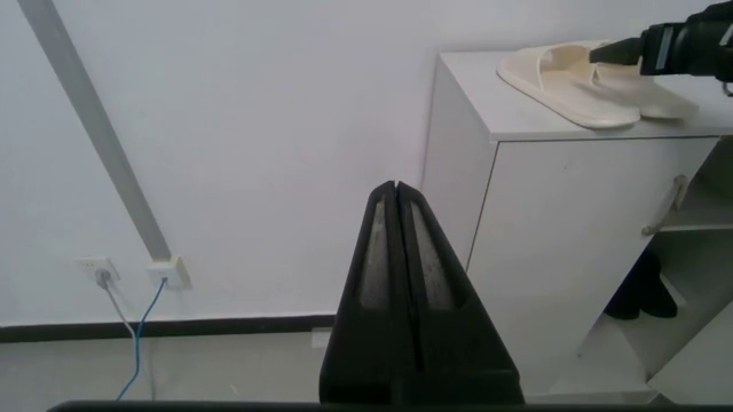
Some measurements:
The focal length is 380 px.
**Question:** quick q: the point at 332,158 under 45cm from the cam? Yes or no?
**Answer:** no

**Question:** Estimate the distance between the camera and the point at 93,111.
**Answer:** 62.9cm

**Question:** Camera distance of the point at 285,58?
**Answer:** 60.4cm

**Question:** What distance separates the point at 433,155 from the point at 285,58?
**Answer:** 29.6cm

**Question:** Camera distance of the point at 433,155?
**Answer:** 66.8cm

